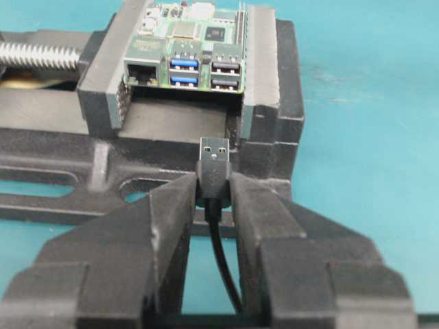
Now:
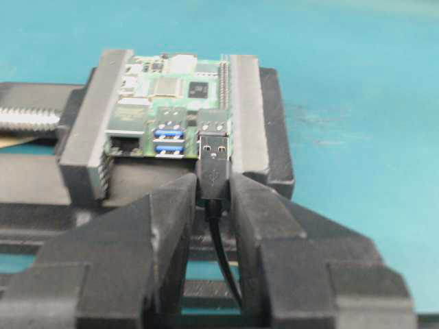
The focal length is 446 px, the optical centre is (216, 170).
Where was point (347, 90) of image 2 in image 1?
[363, 53]
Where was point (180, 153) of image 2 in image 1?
[195, 85]
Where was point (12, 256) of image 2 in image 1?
[32, 183]
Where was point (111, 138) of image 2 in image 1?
[128, 66]
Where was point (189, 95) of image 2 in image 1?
[206, 38]
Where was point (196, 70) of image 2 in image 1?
[214, 16]
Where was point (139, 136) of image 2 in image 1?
[155, 64]
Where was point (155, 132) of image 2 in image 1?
[171, 62]
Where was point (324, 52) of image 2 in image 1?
[343, 18]
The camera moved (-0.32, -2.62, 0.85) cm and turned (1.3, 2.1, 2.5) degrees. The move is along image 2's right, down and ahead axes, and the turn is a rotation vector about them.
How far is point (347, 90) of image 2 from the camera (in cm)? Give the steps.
Match in image 1: (363, 53)
Lens distortion: small
Without the rotation = (363, 53) rotated by (-1.3, -2.1, -2.5) degrees = (339, 59)
Shift in y = 59 − 90 = -31 px
Pixels from centre = 59 − 170 = -111 px
Depth = (focal length × move down − pixels from centre × move ahead) / shift = (446 × (-2.62) − (-111) × 0.85) / (-31) = (-1168.52 − (-94.35)) / (-31) = -1074.17 / (-31) = 34.7 cm
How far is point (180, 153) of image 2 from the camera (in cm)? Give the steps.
Match in image 1: (195, 85)
Lens distortion: small
Without the rotation = (195, 85) rotated by (-1.3, -2.1, -2.5) degrees = (175, 97)
Shift in y = 97 − 153 = -56 px
Pixels from centre = 97 − 170 = -73 px
Depth = (focal length × move down − pixels from centre × move ahead) / shift = (446 × (-2.62) − (-73) × 0.85) / (-56) = (-1168.52 − (-62.05)) / (-56) = -1106.47 / (-56) = 19.8 cm
